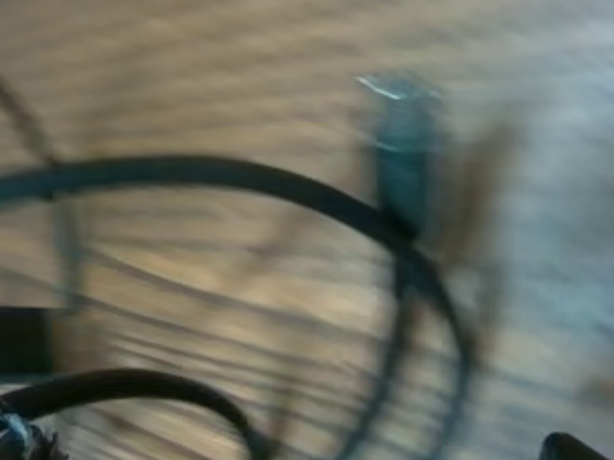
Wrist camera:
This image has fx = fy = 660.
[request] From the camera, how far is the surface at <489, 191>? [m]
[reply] Approx. 0.130 metres.
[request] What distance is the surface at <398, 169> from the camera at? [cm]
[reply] Approx. 13.8 centimetres.
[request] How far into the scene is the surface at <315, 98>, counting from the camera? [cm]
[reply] Approx. 14.9 centimetres.
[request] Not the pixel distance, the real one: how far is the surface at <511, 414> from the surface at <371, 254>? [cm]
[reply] Approx. 4.3 centimetres.
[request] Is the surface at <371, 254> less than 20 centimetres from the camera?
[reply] Yes.
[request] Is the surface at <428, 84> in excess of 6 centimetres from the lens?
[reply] Yes.
